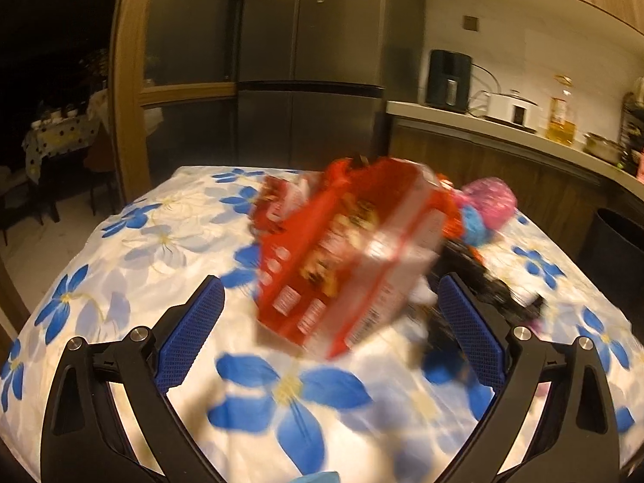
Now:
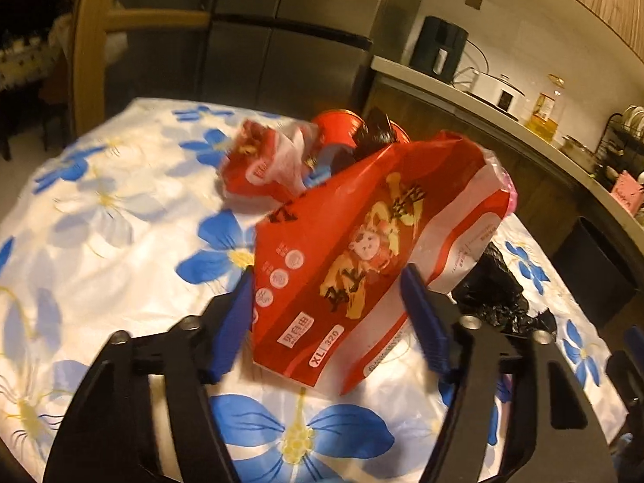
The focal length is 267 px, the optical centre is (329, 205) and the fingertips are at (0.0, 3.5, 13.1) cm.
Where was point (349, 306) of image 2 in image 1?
[325, 286]
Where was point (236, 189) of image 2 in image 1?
[261, 227]
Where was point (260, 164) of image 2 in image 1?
[276, 206]
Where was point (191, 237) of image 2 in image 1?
[229, 260]
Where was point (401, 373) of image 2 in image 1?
[385, 350]
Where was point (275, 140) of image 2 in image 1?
[286, 187]
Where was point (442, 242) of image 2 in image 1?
[397, 238]
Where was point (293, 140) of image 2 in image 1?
[299, 186]
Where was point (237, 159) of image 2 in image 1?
[261, 205]
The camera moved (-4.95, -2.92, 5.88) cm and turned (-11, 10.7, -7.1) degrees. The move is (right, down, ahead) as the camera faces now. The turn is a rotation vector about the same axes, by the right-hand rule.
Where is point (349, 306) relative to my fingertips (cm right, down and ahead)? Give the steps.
Same point in image 1: (325, 286)
Lens distortion: small
Corrected for the turn = (325, 286) rotated by (11, -10.7, 7.1) degrees = (269, 230)
Disparity in x = 269 - 349 = -80 px
Pixels from centre = 269 - 329 = -60 px
Depth = (focal length × move right - pixels from centre × move ahead) / disparity = (267 × (-4.95) - (-60) × 5.88) / (-80) = (-1321.65 - (-352.8)) / (-80) = -968.85 / (-80) = 12.1 cm
Right of the camera ≈ 1.0 cm
Down from the camera ≈ 4.8 cm
From the fingertips = (right, down, depth) - fingertips = (1.0, 4.8, 12.1) - (0.0, 3.5, 13.1) = (1.0, 1.3, -1.0) cm
Between the fingers? maybe
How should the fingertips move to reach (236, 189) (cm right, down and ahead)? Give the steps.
Same point in image 1: (261, 227)
Lens distortion: small
Corrected for the turn = (261, 227) rotated by (11, -10.7, 7.1) degrees = (205, 163)
Disparity in x = 205 - 236 = -31 px
Pixels from centre = 205 - 329 = -124 px
Depth = (focal length × move right - pixels from centre × move ahead) / disparity = (267 × (-4.95) - (-124) × 5.88) / (-31) = (-1321.65 - (-729.12)) / (-31) = -592.53 / (-31) = 19.1 cm
Right of the camera ≈ -7.0 cm
Down from the camera ≈ -1.2 cm
From the fingertips = (right, down, depth) - fingertips = (-7.0, -1.2, 19.1) - (0.0, 3.5, 13.1) = (-7.0, -4.7, 6.0) cm
Between the fingers? no
